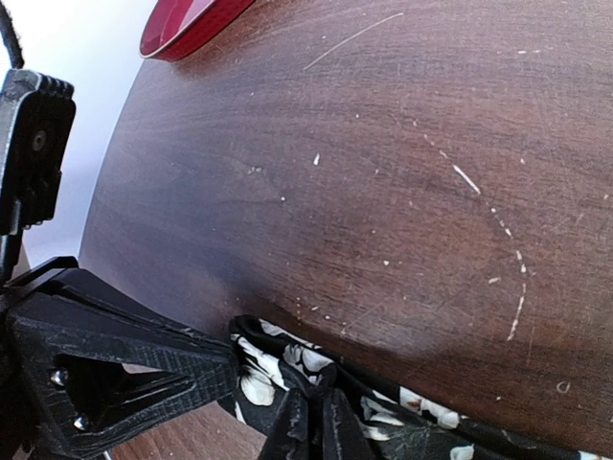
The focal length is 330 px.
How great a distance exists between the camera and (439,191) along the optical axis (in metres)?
0.095

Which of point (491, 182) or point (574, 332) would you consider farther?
point (491, 182)

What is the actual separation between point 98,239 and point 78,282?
0.783 feet

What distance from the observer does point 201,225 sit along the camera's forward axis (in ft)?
0.557

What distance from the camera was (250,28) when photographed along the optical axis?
0.194 metres

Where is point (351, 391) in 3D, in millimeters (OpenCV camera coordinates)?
(12, 49, 89)

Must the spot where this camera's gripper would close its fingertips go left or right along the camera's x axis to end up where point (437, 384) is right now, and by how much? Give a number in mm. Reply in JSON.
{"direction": "right", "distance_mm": 35}

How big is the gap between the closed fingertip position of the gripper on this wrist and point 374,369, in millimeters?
21

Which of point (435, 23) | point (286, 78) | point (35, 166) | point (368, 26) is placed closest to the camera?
point (35, 166)

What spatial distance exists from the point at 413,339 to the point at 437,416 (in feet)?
0.080

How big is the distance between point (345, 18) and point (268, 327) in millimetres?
146

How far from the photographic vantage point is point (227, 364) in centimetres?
10.1

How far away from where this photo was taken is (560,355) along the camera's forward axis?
6.3cm

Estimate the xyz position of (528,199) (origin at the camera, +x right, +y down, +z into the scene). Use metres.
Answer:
(0.061, -0.008, 0.077)

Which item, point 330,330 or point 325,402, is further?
point 330,330

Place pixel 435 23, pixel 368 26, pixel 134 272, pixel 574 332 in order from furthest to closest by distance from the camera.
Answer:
pixel 134 272, pixel 368 26, pixel 435 23, pixel 574 332

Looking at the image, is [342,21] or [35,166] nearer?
[35,166]

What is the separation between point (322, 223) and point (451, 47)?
0.083 meters

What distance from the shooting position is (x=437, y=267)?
91 mm

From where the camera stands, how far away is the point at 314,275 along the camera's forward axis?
117 millimetres

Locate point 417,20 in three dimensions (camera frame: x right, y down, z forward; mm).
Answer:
(44, -86, 112)

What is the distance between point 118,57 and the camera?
36.5 cm

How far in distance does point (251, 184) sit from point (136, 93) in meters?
0.299

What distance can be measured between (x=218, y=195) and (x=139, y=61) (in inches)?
14.72

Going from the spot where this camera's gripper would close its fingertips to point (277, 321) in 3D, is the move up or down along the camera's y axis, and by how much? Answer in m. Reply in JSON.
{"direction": "up", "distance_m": 0.018}

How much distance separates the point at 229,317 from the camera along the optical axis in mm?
141

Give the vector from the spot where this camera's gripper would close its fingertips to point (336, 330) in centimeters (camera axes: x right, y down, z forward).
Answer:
(0.7, -2.0, 1.5)
